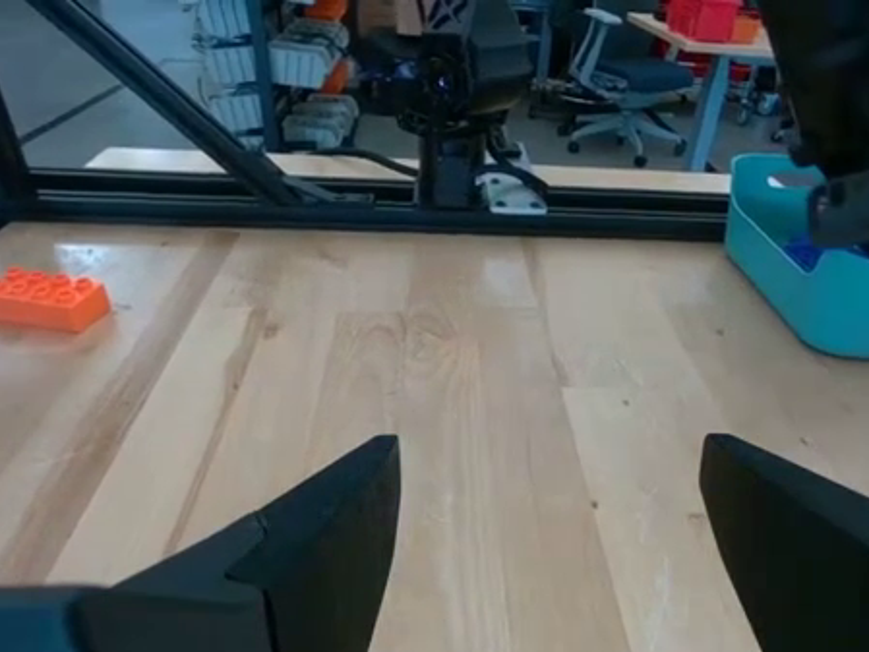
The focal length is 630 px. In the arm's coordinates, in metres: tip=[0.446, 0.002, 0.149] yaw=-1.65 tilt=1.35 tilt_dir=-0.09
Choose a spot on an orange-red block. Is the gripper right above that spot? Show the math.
Orange-red block: at (33, 298)
Going straight down, the gripper lands: below the picture
Gap right in the picture ~ -0.281 m
Gap up in the picture ~ 0.247 m
Picture right, in the arm's axes = (cos(yaw), sin(yaw)) = (cos(-1.65), sin(-1.65)) = (-0.079, -0.997)
Picture up, in the arm's axes = (-sin(yaw), cos(yaw)) = (0.997, -0.079)
Move = gap right * picture right + gap up * picture up = -0.281 * (-0.079, -0.997) + 0.247 * (0.997, -0.079) = (0.268, 0.261) m
Target = tip + move = (0.446, 0.002) + (0.268, 0.261) = (0.714, 0.263) m
Distance to move = sqrt(0.268**2 + 0.261**2) = 0.374 m
Lined up (within 0.02 m)? 0.374 >= 0.02, so no
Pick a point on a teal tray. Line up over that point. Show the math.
Teal tray: at (846, 306)
Going straight down, the gripper lands: below the picture
Gap right in the picture ~ 0.216 m
Gap up in the picture ~ 0.261 m
Picture right, in the arm's axes = (cos(yaw), sin(yaw)) = (cos(-1.65), sin(-1.65)) = (-0.079, -0.997)
Picture up, in the arm's axes = (-sin(yaw), cos(yaw)) = (0.997, -0.079)
Move = gap right * picture right + gap up * picture up = 0.216 * (-0.079, -0.997) + 0.261 * (0.997, -0.079) = (0.243, -0.236) m
Target = tip + move = (0.446, 0.002) + (0.243, -0.236) = (0.689, -0.234) m
Distance to move = sqrt(0.243**2 + (-0.236)**2) = 0.339 m
Lined up to begin with (within 0.02 m)? 0.339 >= 0.02, so no
